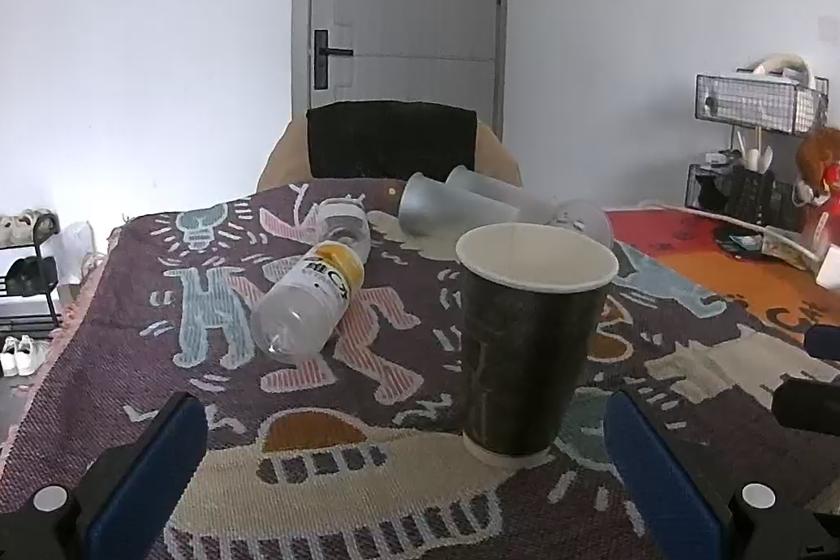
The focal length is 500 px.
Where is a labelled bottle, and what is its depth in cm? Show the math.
Position in the image: (292, 321)
Opposite edges: (282, 278), (337, 322)
Apparent size = √((337 - 282)² + (322 - 278)²) = 70 px
Actual size ≈ 5.6 cm
Distance from the camera = focal length × actual size / apparent size = 500 × 5.6 / 70 = 40.0 cm
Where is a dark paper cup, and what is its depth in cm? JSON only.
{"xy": [518, 336], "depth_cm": 23.9}
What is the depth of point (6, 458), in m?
0.23
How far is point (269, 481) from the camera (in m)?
0.27
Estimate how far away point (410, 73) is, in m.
1.95
